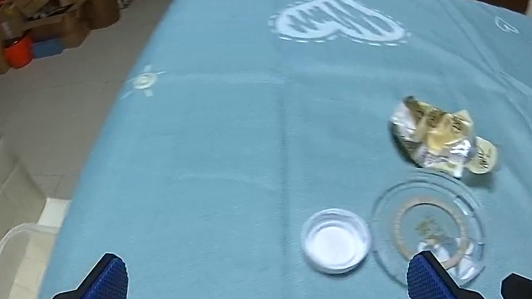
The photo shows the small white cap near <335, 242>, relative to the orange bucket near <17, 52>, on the right.
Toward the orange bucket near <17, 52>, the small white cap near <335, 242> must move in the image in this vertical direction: up.
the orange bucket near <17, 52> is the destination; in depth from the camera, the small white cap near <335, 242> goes farther
